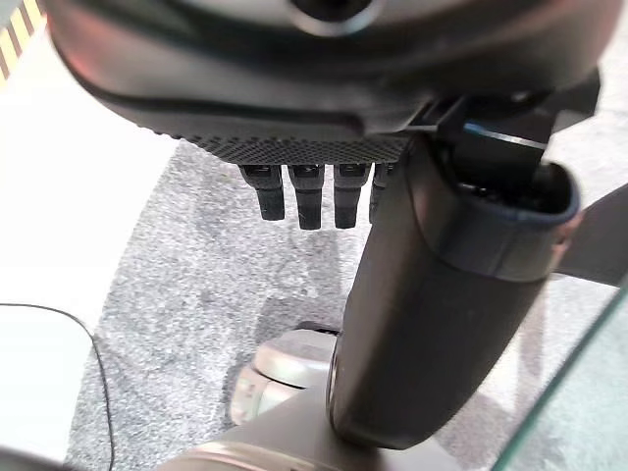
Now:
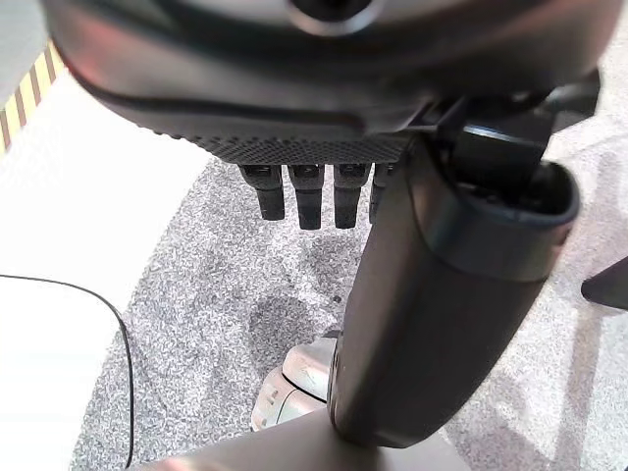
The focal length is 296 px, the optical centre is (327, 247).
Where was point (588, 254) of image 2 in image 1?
hidden
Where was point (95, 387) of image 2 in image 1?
[77, 402]
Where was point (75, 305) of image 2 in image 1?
[45, 326]
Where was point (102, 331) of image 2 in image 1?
[76, 348]
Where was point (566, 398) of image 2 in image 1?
[520, 358]
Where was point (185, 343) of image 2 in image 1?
[161, 351]
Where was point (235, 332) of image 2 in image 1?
[208, 334]
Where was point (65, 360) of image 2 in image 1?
[43, 381]
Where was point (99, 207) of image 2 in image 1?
[57, 226]
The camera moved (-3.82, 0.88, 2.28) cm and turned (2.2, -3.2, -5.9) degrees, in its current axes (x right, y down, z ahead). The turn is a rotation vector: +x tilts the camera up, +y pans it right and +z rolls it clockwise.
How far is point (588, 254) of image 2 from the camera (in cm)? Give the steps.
In image 1: hidden, so can't triangulate
Estimated depth ≈ 50.3 cm
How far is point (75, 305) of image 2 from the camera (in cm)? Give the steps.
In image 1: (45, 326)
Lens distortion: small
With the camera's turn undone = (45, 326) rotated by (-2.2, 3.2, 5.9) degrees = (66, 306)
Shift in x = 66 - 75 = -9 px, too small to triangulate
Estimated depth ≈ 52.2 cm
